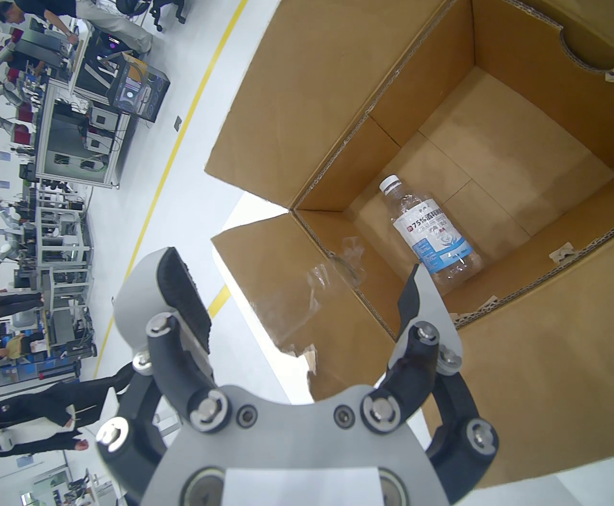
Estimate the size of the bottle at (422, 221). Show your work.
Actual size ≈ 18.8 cm
Edges: (390, 175), (464, 280)
Apparent size = √((464 - 390)² + (280 - 175)²) = 128 px
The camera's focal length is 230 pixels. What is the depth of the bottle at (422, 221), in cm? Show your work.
Distance from the camera = focal length · actual size / apparent size = 230 · 18.8 / 128 = 33.8 cm
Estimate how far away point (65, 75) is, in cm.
195.3
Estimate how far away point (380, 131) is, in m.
0.312
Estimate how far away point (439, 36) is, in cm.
23.1
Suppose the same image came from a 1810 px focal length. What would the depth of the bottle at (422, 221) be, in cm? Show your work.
Distance from the camera = focal length · actual size / apparent size = 1810 · 18.8 / 128 = 265.8 cm
